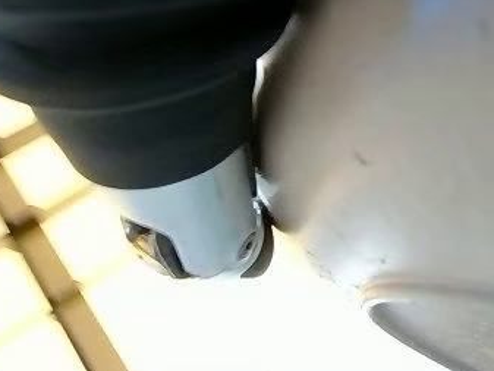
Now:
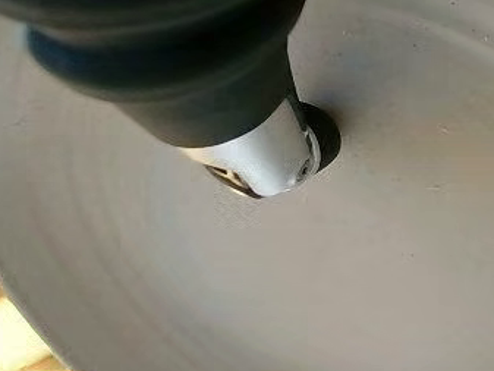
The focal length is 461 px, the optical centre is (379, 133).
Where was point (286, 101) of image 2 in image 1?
on the gripper
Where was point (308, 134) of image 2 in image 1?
on the gripper
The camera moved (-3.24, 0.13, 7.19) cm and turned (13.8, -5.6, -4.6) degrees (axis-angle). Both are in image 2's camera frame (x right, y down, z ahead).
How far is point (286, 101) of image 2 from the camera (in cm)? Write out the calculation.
Same point in image 1: it moves with the camera, so can't triangulate
Estimated depth ≈ 9.5 cm
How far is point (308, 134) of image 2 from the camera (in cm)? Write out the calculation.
Same point in image 1: it moves with the camera, so can't triangulate
Estimated depth ≈ 10.8 cm
